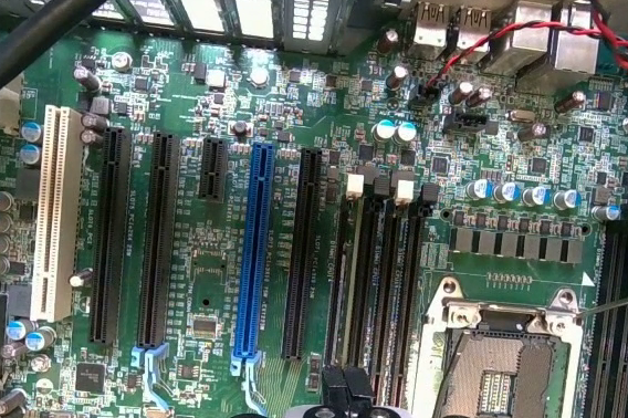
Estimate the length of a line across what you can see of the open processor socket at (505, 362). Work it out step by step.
Physical span ≈ 7.9 cm
Opposite edges: (415, 350), (577, 372)
Apparent span = sqrt((577 - 415)^2 + (372 - 350)^2) = 163 px
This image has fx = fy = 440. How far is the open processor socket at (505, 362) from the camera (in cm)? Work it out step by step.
Distance = focal length * physical span / apparent span = 440 * 7.9 / 163 = 21.3 cm
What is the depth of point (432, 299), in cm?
19.7
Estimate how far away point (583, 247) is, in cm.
20.0
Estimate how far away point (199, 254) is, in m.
0.19
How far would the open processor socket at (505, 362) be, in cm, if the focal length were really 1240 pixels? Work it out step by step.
Distance = focal length * physical span / apparent span = 1240 * 7.9 / 163 = 60.1 cm
